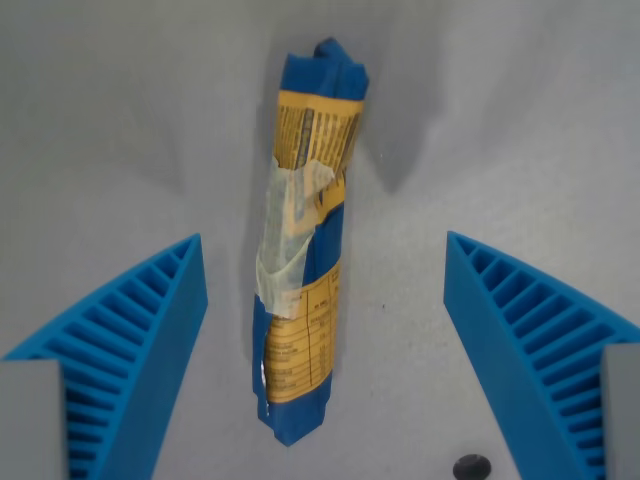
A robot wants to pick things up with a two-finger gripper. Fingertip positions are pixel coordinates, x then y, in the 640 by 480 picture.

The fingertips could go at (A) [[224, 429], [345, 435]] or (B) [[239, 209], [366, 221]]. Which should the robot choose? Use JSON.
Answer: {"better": "B", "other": "slips"}

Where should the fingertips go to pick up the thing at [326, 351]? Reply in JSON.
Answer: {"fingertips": [[232, 244], [367, 255]]}

